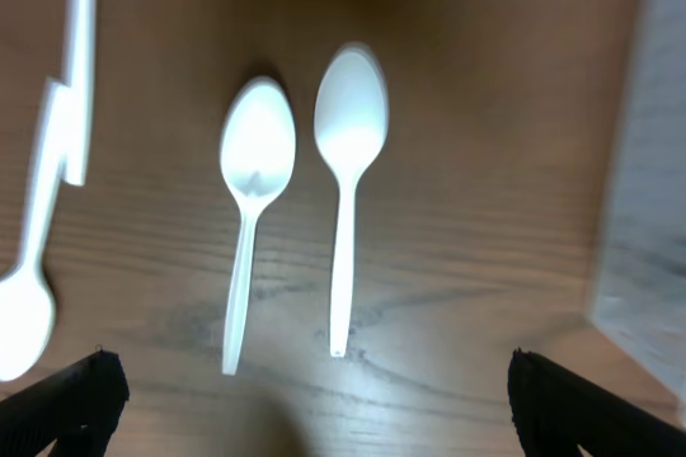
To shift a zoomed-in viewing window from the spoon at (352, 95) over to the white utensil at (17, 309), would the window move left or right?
left

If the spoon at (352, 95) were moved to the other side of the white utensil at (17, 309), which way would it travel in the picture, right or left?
left

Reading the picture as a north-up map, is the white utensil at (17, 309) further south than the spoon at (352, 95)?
yes

